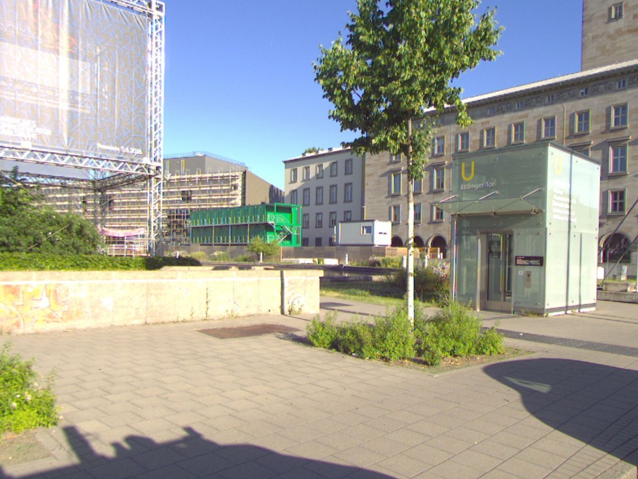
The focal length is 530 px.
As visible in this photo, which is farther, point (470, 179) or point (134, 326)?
point (470, 179)

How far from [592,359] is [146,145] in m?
14.7

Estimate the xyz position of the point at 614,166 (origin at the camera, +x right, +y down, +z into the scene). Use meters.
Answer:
(29.61, -6.98, 53.93)

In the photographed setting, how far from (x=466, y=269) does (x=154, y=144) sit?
34.2ft

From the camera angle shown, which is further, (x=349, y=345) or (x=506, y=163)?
(x=506, y=163)

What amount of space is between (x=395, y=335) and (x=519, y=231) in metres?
8.07

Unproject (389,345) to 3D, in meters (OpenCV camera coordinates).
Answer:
(0.96, 1.39, 7.17)

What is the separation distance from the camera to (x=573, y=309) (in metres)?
14.3

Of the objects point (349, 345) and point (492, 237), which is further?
point (492, 237)

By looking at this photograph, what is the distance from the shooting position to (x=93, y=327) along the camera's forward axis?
8696 millimetres

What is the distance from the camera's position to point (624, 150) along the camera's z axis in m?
57.7

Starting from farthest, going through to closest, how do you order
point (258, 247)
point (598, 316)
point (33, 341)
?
1. point (258, 247)
2. point (598, 316)
3. point (33, 341)

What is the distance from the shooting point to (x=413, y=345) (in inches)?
284

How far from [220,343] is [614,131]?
57.1 metres

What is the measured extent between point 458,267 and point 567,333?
5.28 meters

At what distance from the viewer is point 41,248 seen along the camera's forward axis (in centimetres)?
1466

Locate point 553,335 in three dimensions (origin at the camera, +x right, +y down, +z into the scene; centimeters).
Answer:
(429, 168, 969)

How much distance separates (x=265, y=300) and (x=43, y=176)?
12109 millimetres

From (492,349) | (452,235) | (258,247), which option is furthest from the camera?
(258,247)

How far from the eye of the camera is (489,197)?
13747 millimetres

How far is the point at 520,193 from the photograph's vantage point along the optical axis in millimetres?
13864

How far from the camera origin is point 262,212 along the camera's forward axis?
7692cm

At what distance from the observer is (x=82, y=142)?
15.1m
